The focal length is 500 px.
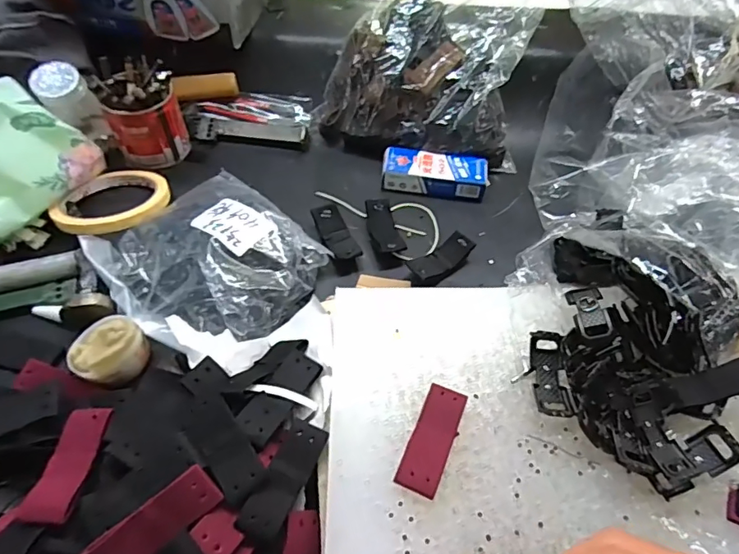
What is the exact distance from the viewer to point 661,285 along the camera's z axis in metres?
0.34

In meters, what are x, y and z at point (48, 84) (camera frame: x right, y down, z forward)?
(-0.274, -0.167, 0.457)

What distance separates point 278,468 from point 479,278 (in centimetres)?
23.5

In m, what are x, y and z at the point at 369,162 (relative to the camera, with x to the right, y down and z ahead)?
(0.003, -0.125, 0.548)

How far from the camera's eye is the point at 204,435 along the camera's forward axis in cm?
31.8

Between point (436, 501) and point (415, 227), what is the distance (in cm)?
26.2

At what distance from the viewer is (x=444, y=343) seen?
35.5 cm

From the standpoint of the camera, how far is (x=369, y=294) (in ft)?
1.25

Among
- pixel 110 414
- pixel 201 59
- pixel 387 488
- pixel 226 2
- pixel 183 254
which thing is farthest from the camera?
pixel 201 59

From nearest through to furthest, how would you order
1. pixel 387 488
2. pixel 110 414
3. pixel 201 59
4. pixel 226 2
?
pixel 387 488 → pixel 110 414 → pixel 226 2 → pixel 201 59

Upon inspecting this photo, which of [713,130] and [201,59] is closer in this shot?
[713,130]

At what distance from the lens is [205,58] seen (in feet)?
1.80

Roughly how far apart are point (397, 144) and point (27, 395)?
0.37 metres

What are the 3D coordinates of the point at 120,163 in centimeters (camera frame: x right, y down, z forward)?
(-23.9, -11.1, 51.3)

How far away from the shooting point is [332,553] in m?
0.28

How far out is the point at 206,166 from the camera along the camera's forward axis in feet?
1.72

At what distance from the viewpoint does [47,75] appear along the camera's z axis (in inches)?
17.99

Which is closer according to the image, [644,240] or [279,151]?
[644,240]

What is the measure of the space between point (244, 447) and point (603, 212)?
1.206 ft

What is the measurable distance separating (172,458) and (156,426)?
32 millimetres

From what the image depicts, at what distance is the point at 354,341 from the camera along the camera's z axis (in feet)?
1.17

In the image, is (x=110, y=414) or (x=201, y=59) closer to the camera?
(x=110, y=414)

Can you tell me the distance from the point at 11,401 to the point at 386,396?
24.8cm
